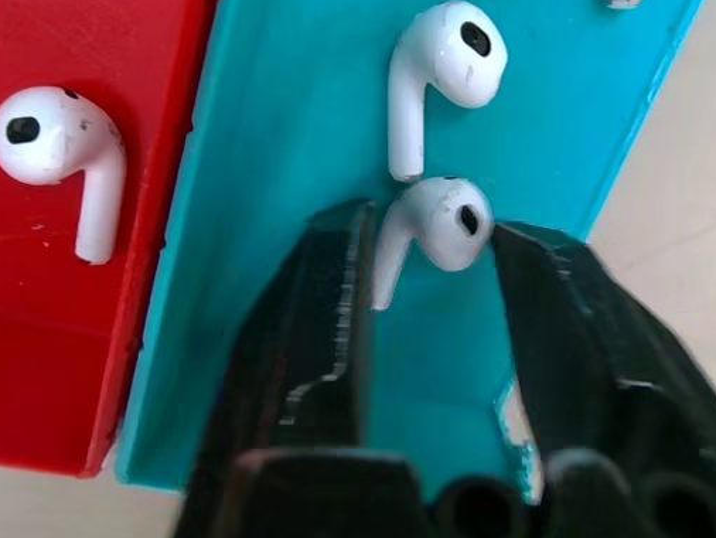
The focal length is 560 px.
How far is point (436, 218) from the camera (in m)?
0.090
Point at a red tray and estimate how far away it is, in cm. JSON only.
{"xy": [72, 7], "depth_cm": 9.0}
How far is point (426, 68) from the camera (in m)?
0.090
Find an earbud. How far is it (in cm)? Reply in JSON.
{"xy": [51, 135], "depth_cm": 8.4}
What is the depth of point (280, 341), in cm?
6.3
